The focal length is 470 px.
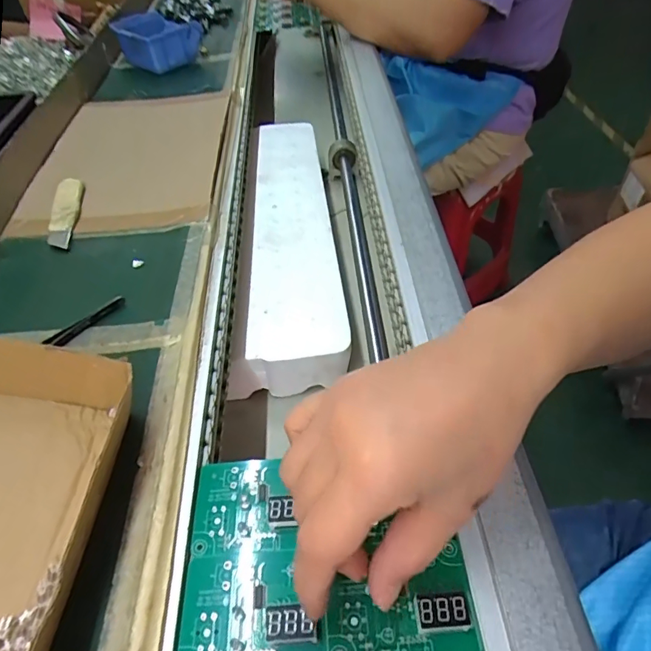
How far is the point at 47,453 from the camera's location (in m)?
0.271

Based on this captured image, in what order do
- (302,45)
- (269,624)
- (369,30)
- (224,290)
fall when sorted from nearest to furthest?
(269,624) → (224,290) → (369,30) → (302,45)

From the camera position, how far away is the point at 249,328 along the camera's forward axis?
0.414 m

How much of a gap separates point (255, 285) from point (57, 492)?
24.9cm

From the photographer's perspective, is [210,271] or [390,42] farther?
[390,42]

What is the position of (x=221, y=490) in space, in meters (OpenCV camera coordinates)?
(-0.059, 0.094, 0.269)

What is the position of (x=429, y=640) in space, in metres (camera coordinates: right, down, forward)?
(0.047, 0.144, 0.215)

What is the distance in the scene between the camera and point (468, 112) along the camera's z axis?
32.58 inches

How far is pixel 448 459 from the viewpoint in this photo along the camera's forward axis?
0.600 feet

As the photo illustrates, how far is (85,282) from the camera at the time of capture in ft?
1.260

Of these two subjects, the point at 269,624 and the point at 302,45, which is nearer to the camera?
the point at 269,624

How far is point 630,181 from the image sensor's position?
122.6cm

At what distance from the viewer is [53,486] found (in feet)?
0.851

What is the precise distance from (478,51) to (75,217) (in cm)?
69.8

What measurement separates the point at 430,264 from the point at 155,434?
23.4 cm

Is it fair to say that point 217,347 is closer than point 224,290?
Yes

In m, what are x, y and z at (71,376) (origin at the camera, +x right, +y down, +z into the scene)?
(-0.145, 0.029, 0.270)

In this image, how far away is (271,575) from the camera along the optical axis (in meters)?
0.238

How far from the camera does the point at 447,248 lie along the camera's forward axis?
1.251 ft

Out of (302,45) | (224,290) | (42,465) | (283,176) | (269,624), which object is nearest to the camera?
(269,624)

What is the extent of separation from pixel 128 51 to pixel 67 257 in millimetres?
478

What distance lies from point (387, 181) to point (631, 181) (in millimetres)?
1090

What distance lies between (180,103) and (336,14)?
42.8 centimetres
